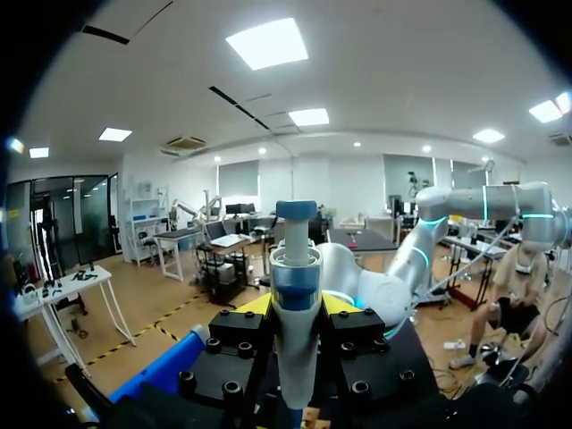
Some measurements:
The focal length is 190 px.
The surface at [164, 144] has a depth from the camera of 316.9 cm.
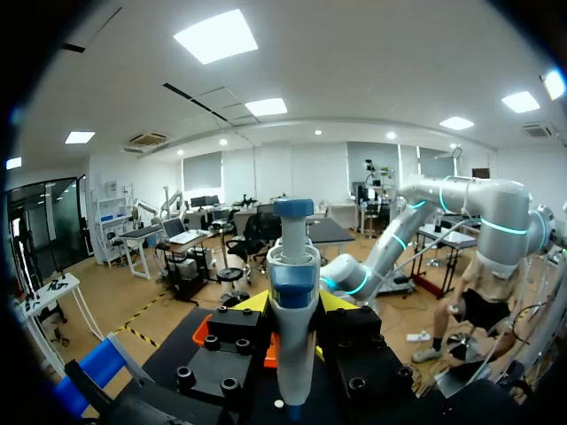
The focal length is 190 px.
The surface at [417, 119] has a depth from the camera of 264.4 cm.
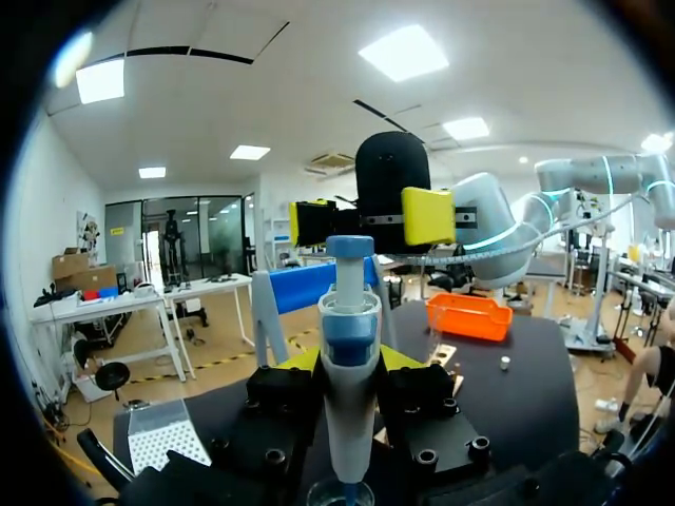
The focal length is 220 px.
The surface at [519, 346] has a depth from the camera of 48.2 cm.
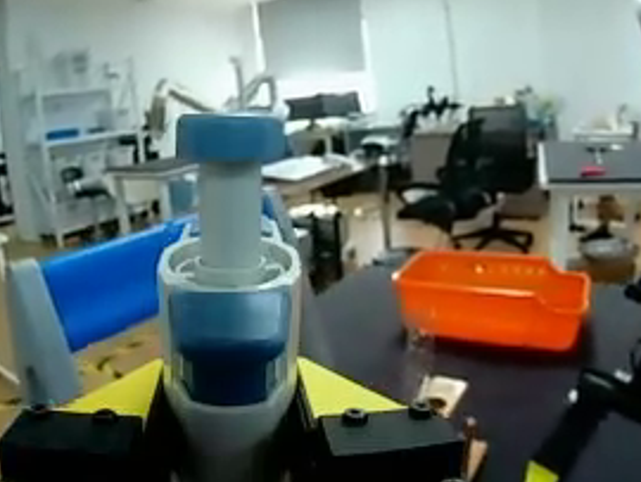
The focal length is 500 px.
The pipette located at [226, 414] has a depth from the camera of 9.4 cm.
